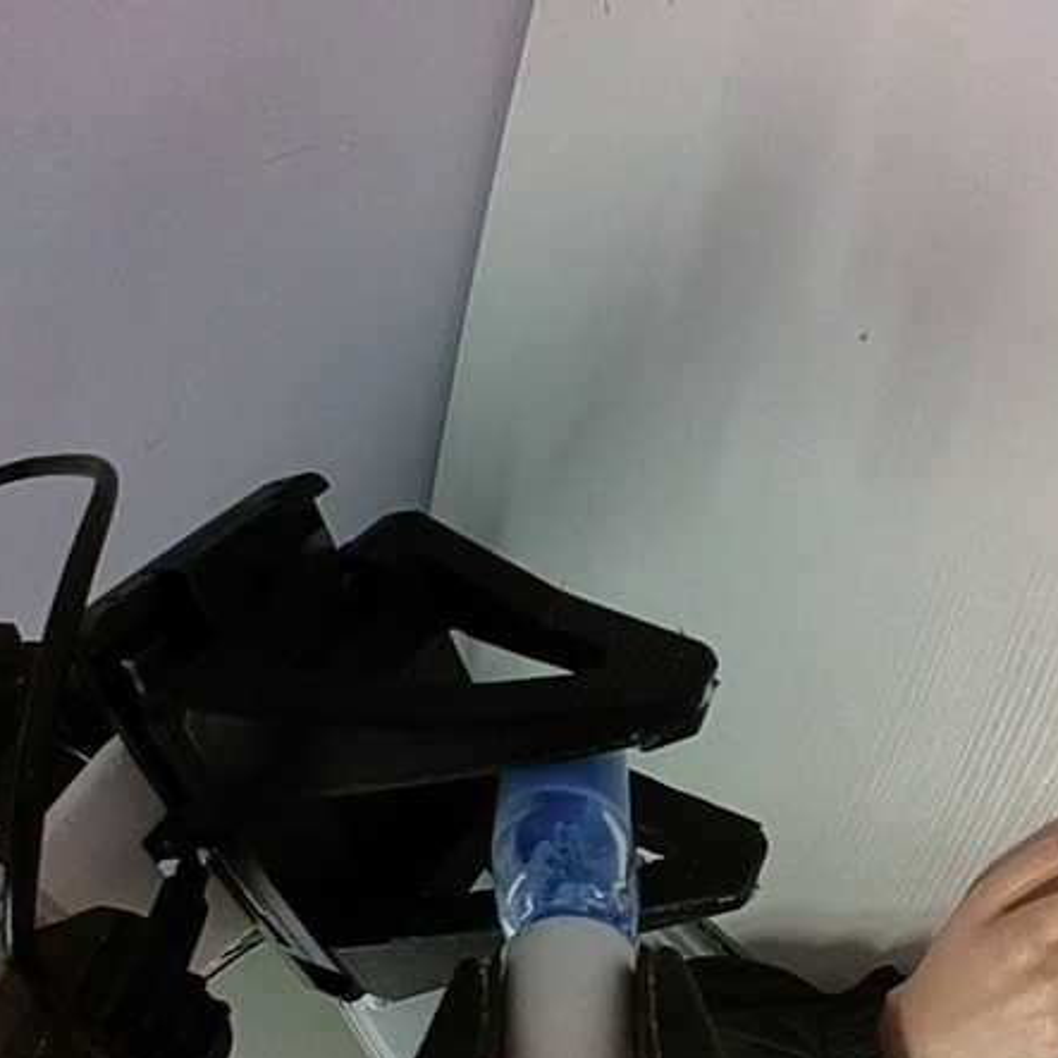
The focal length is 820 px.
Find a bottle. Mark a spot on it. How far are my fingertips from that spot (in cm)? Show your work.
Where the fingertips would meet: at (565, 993), depth ~ 9.3 cm
Bottle: at (564, 841), depth ~ 10.5 cm
Ahead = object depth - fingertip depth = 10.5 - 9.3 = 1.2 cm
Right of the fingertips ~ 0.0 cm
Down from the fingertips ~ -1.7 cm
Distance = sqrt(ahead**2 + right**2 + down**2) = sqrt(1.2**2 + 0.0**2 + (-1.7)**2) = 2.1 cm
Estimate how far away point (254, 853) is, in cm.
13.3
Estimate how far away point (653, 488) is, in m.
0.467
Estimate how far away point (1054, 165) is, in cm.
26.5
